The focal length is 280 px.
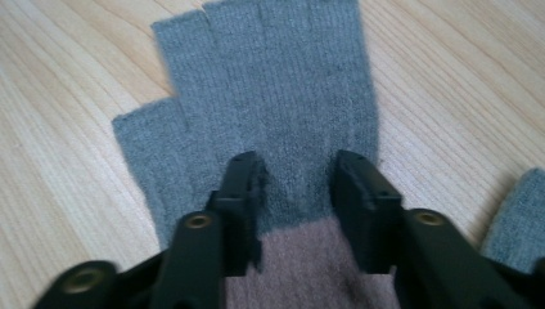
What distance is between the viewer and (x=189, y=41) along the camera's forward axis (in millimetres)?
130

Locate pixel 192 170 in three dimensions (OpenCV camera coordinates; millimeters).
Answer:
(-32, 7, 113)

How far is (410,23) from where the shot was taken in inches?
5.20

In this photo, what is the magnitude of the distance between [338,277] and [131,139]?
102 millimetres

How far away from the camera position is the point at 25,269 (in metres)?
0.108

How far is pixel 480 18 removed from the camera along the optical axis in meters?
0.132

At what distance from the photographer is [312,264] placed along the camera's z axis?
0.358ft

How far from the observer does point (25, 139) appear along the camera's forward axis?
120 mm

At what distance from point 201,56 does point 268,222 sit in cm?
8.0

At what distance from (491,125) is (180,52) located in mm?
143

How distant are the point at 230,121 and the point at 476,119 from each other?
4.23 inches

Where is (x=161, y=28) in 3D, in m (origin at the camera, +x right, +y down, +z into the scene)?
(-0.052, -0.059, 0.132)

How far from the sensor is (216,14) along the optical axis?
0.431ft

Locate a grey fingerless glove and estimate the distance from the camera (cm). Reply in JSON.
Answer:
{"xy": [270, 110], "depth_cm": 12.1}

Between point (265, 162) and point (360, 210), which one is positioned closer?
point (360, 210)

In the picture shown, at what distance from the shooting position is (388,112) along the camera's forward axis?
0.122 meters

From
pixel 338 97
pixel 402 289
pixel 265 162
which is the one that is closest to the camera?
pixel 402 289

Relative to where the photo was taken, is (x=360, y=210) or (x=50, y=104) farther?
(x=50, y=104)

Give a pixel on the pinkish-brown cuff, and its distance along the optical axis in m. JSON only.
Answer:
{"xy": [309, 271], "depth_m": 0.109}
